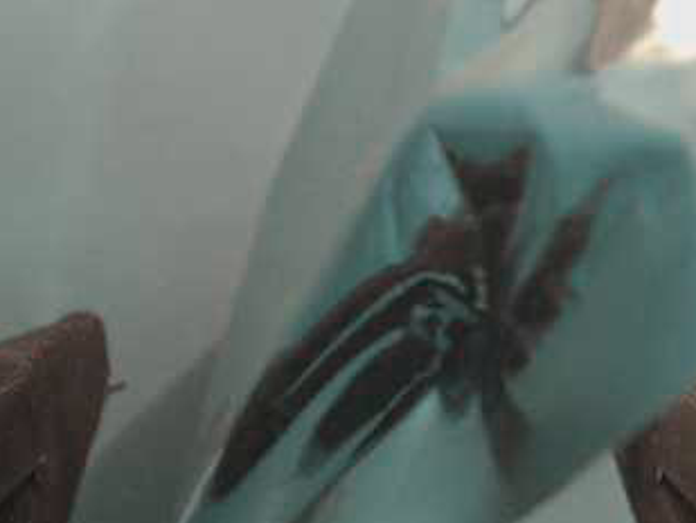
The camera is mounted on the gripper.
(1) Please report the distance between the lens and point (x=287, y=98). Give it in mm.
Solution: around 230 millimetres
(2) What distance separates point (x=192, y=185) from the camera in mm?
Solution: around 216 millimetres
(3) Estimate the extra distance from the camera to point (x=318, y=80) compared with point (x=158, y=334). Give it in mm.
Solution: around 33 millimetres
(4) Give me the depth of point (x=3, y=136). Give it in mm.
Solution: around 214 millimetres
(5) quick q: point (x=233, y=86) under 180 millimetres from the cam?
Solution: no
